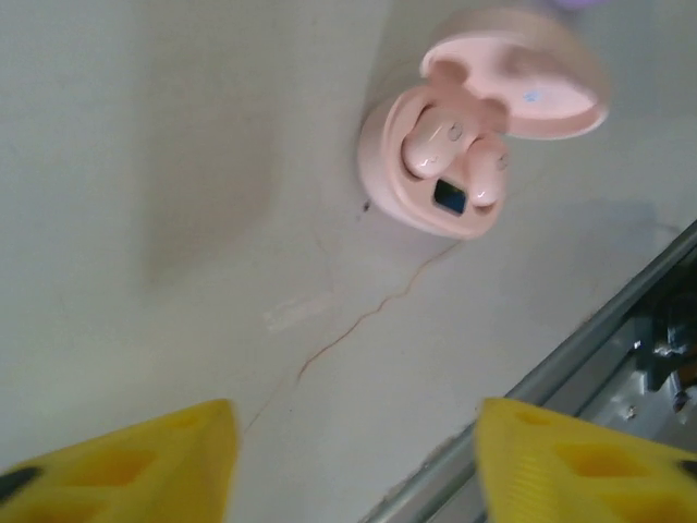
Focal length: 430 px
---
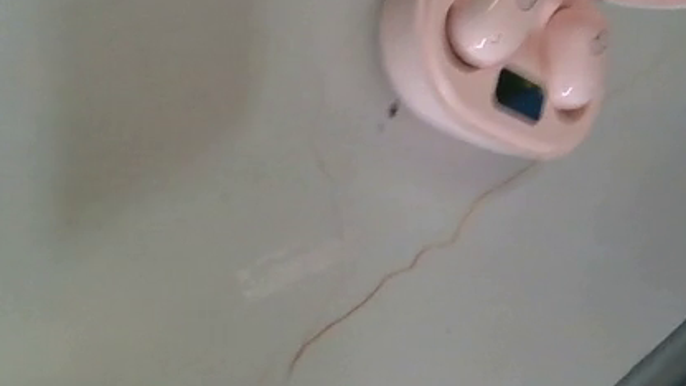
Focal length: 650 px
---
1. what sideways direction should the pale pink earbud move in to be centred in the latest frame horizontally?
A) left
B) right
A) left
